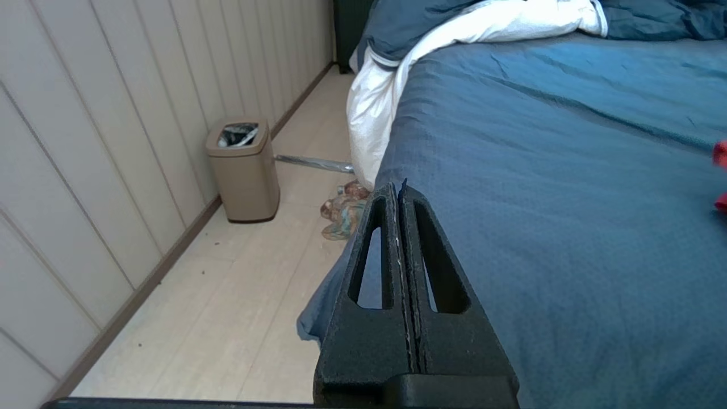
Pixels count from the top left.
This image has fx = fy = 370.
Euclidean the blue-grey sheet seen at (567,171)–the spot at (473,184): 12.7 cm
deeper object, the spot at (246,84) vs the blue-grey sheet seen at (567,171): the spot at (246,84)
estimated depth of the spot at (38,130): 62.5 cm
